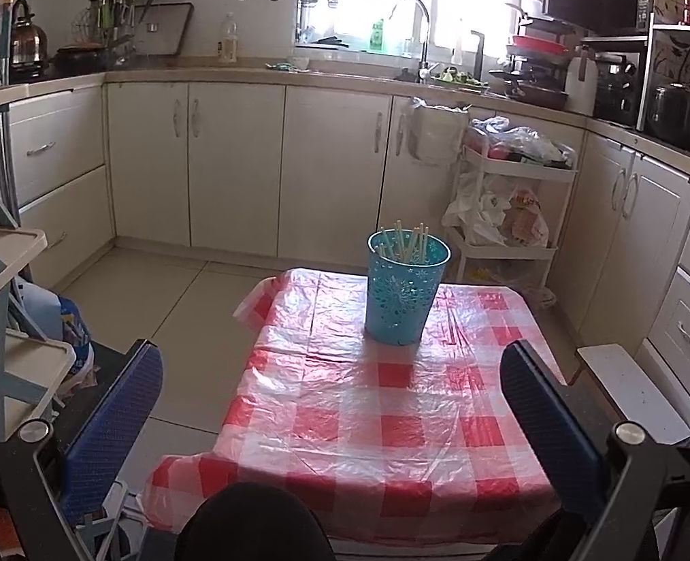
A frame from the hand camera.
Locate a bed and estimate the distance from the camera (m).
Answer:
I can't spot any bed.
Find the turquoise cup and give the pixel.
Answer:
x=405, y=291
